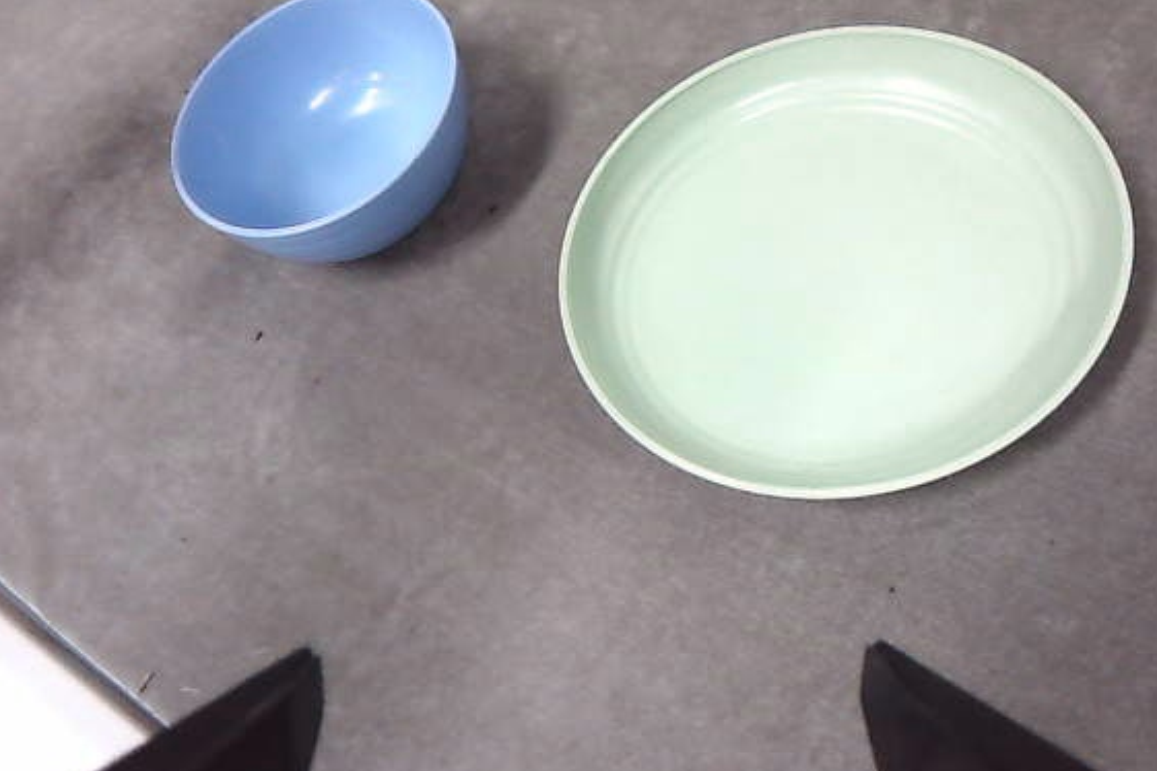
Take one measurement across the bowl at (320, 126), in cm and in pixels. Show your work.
True span: about 13.3 cm
Edges: (176, 121), (465, 121)
Span in pixels = 465 - 176 = 289 px
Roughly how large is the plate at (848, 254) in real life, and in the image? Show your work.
True span: about 19.7 cm
Edges: (562, 262), (1129, 262)
Span in pixels = 1129 - 562 = 567 px
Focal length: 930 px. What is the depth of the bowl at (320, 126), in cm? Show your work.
Depth = focal length * true span / span in pixels = 930 * 13.3 / 289 = 42.8 cm
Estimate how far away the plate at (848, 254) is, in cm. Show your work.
Depth = focal length * true span / span in pixels = 930 * 19.7 / 567 = 32.3 cm
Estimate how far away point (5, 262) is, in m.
0.50
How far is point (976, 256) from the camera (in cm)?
33.9
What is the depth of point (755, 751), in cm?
29.9
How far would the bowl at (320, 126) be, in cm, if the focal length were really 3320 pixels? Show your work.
Depth = focal length * true span / span in pixels = 3320 * 13.3 / 289 = 152.8 cm
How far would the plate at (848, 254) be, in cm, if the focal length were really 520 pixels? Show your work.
Depth = focal length * true span / span in pixels = 520 * 19.7 / 567 = 18.1 cm
